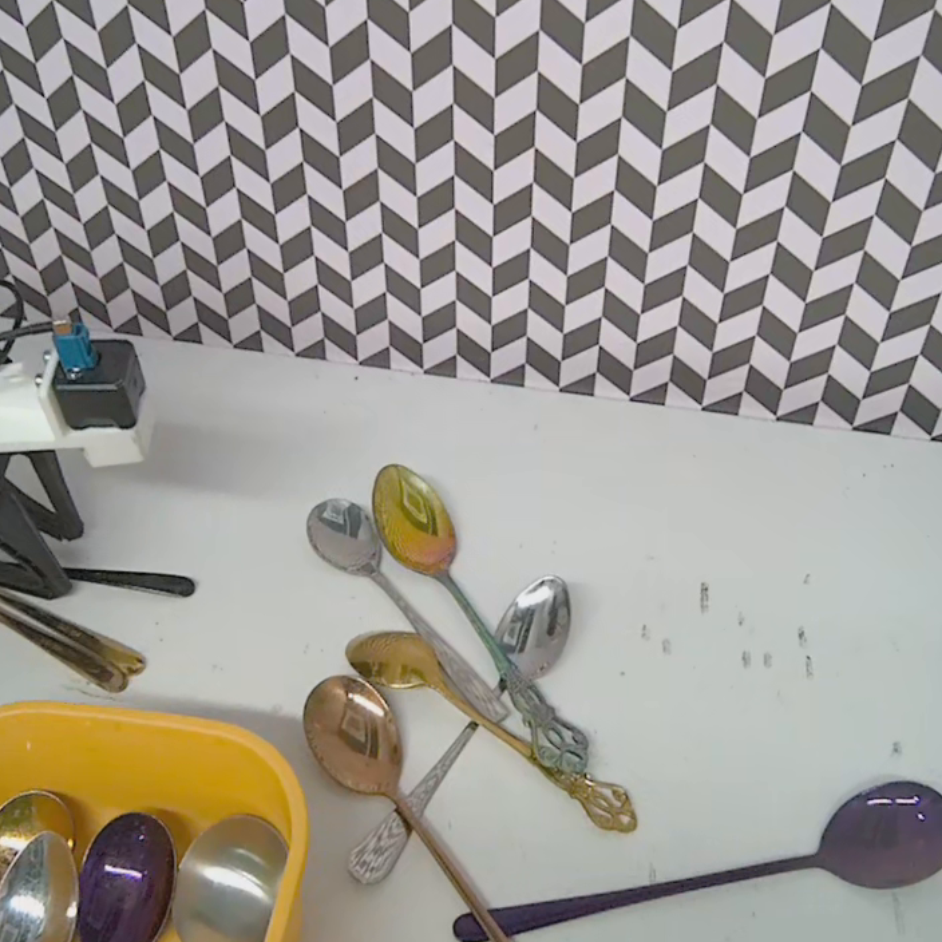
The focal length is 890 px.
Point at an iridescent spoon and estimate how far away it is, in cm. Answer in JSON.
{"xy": [418, 533], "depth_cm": 49.7}
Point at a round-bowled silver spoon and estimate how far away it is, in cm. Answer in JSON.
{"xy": [534, 628], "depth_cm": 45.5}
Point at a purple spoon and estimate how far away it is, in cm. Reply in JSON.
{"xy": [891, 834], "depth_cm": 37.3}
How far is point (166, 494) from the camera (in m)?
0.54
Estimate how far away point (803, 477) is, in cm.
56.4
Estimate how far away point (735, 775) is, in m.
0.41
